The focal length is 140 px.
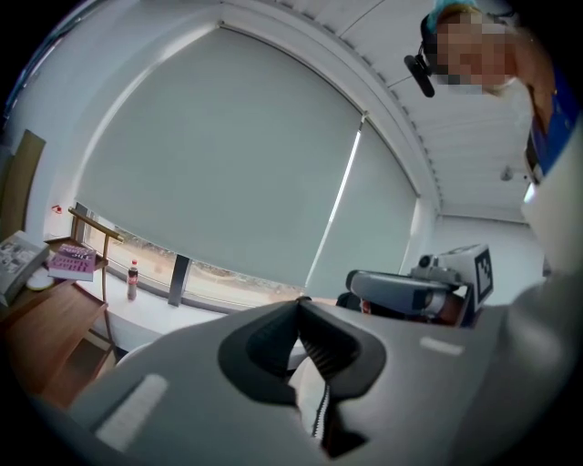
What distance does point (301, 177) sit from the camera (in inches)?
34.60

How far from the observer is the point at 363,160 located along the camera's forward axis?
1.152 m

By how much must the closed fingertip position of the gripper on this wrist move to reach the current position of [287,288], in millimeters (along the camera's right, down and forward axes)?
(-84, 441, 1033)

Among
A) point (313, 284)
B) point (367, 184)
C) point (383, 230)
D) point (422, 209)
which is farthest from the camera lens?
point (422, 209)

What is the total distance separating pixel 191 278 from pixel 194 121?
0.988 metres

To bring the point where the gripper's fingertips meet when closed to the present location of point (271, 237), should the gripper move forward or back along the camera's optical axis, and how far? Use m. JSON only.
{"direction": "forward", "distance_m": 0.723}

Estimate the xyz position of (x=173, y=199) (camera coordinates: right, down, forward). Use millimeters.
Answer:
(-634, -171, 557)

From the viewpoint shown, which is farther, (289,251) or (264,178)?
(289,251)

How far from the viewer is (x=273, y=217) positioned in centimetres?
82.4

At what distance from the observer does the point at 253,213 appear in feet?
2.513

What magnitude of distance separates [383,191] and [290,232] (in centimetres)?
120.4

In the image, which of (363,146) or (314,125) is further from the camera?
(363,146)

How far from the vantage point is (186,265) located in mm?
643

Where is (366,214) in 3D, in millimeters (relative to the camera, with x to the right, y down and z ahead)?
(687, -180, 1239)

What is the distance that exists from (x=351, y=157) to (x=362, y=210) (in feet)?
1.615

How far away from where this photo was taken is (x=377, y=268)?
4.814 feet

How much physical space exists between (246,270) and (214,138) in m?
0.791

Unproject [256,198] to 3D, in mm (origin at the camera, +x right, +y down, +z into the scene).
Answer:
(-231, -198, 764)

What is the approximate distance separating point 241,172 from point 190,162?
287mm

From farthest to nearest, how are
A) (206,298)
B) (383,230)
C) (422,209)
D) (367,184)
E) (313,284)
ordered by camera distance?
(422,209), (383,230), (367,184), (313,284), (206,298)

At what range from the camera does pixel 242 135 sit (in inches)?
26.44

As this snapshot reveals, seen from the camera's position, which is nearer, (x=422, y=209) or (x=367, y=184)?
(x=367, y=184)

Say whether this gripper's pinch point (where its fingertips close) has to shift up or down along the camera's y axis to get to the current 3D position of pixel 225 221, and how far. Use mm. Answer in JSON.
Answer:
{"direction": "up", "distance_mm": 115}

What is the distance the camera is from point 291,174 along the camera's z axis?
0.841m

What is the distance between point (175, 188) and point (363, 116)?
1.772m

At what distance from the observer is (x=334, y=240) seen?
3.548 feet

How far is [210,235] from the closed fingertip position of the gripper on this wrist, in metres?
0.731
